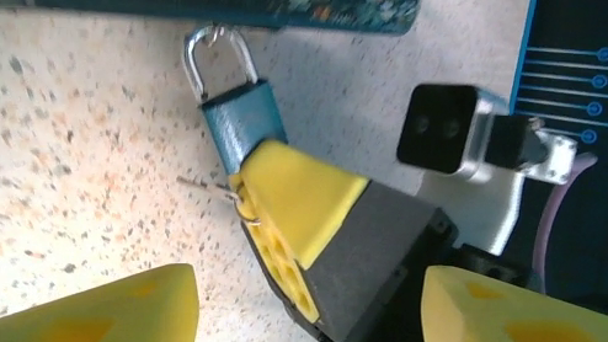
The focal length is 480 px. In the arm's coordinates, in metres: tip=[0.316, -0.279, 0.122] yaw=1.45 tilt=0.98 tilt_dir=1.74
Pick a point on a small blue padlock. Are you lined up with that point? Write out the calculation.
Small blue padlock: pixel (244, 118)
Where the gripper would land if lowered vertically: (35, 174)
Gap right in the picture ≈ 0.041 m
Gap up in the picture ≈ 0.018 m
Picture right, in the arm's axes = (cos(yaw), sin(yaw)) = (cos(1.45), sin(1.45)) = (0.121, 0.993)
Picture up, in the arm's axes = (-sin(yaw), cos(yaw)) = (-0.993, 0.121)
Move = gap right × picture right + gap up × picture up = 0.041 × (0.121, 0.993) + 0.018 × (-0.993, 0.121) = (-0.013, 0.043) m
New position = tip + move = (0.316, -0.279) + (-0.013, 0.043) = (0.303, -0.236) m
Length of the move = √((-0.013)² + 0.043²) = 0.045 m
Lined up (within 0.02 m)? 0.045 ≥ 0.02, so no
